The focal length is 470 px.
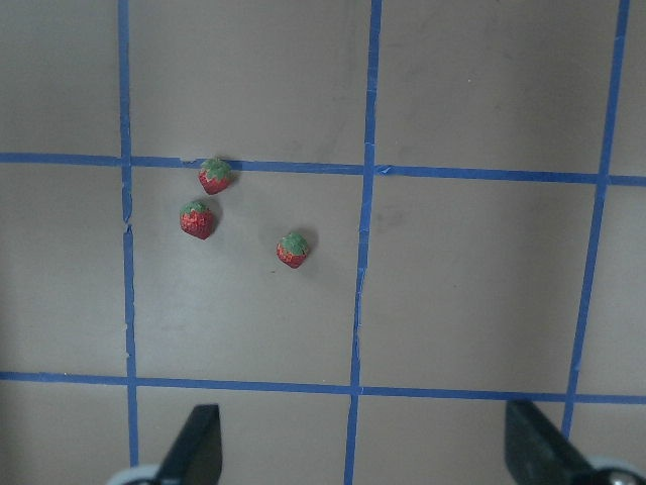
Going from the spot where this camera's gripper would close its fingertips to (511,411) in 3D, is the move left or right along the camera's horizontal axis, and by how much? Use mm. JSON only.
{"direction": "right", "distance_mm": 44}

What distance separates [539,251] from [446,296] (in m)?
0.106

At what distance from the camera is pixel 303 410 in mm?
518

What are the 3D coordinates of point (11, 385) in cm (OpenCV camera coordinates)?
(-34.5, 15.6, 51.4)

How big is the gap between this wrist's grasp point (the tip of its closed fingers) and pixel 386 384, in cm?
36.9

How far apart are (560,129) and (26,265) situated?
0.565 m

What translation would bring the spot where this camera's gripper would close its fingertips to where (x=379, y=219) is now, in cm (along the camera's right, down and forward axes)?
(4.4, -8.3, 32.2)

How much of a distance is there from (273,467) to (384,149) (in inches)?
14.65

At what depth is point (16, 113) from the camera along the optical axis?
0.465 m

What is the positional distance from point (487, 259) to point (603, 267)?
0.402 ft

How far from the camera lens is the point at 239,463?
529mm

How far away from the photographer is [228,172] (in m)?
0.456

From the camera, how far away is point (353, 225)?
1.587 feet

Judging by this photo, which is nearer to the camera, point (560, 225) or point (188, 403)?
point (560, 225)

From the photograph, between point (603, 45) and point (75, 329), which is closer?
point (603, 45)

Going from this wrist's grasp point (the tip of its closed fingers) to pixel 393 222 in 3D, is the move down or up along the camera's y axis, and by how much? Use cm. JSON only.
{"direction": "up", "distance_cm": 8.0}

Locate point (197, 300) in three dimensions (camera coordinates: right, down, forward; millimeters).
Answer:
(-135, 60, 498)

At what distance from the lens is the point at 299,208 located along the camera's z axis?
481mm

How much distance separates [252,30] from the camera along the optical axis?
1.481ft

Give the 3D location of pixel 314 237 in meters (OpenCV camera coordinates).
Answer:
(-0.011, -0.006, 0.486)

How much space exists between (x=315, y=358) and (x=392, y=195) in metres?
0.192

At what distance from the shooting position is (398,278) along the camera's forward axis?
1.617ft

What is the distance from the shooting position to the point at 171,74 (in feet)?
1.504

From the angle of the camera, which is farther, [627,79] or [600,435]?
[600,435]

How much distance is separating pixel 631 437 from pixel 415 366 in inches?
10.23
